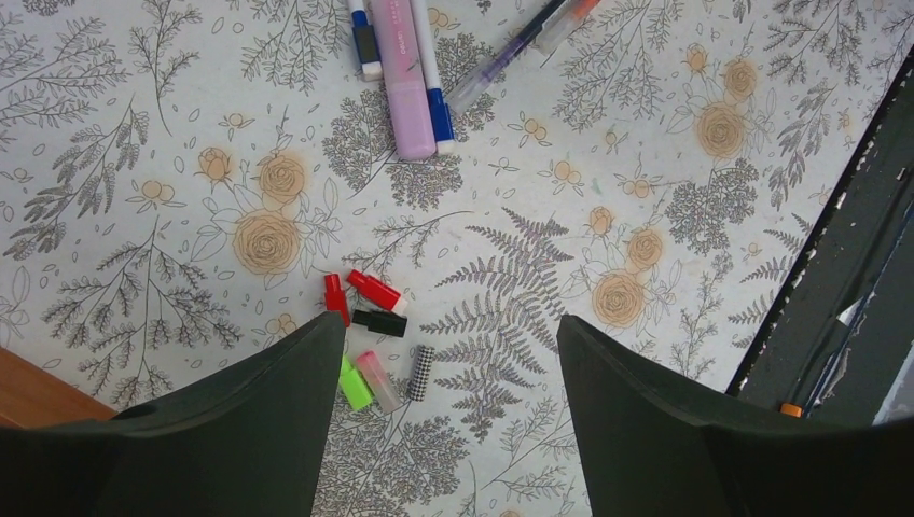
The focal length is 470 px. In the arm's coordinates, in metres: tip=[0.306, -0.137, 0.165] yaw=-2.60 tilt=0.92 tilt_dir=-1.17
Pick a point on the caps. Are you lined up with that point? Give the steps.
Caps: at (375, 290)
Where the gripper would land, going straight down: (412, 300)
Gap right in the image ≈ -0.024 m
Gap up in the image ≈ 0.007 m
Image right, in the arm's axes = (cos(yaw), sin(yaw)) = (cos(-2.60), sin(-2.60)) = (-0.857, -0.516)
Image up, in the arm's axes = (-sin(yaw), cos(yaw)) = (0.516, -0.857)
Move = gap right * image right + gap up * image up = -0.024 * (-0.857, -0.516) + 0.007 * (0.516, -0.857) = (0.024, 0.006) m
Target = tip + move = (0.306, -0.137) + (0.024, 0.006) = (0.330, -0.131) m
Length of the move = sqrt(0.024^2 + 0.006^2) = 0.025 m
Lined up (within 0.02 m)? 0.025 >= 0.02, so no
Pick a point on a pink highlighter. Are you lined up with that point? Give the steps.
Pink highlighter: at (397, 81)
Where the gripper would land, going straight down: (412, 300)
Gap right in the image ≈ -0.012 m
Gap up in the image ≈ 0.133 m
Image right, in the arm's axes = (cos(yaw), sin(yaw)) = (cos(-2.60), sin(-2.60)) = (-0.857, -0.516)
Image up, in the arm's axes = (-sin(yaw), cos(yaw)) = (0.516, -0.857)
Move = gap right * image right + gap up * image up = -0.012 * (-0.857, -0.516) + 0.133 * (0.516, -0.857) = (0.079, -0.108) m
Target = tip + move = (0.306, -0.137) + (0.079, -0.108) = (0.385, -0.245) m
Length of the move = sqrt(0.079^2 + (-0.108)^2) = 0.134 m
Lined up (within 0.02 m)? 0.134 >= 0.02, so no
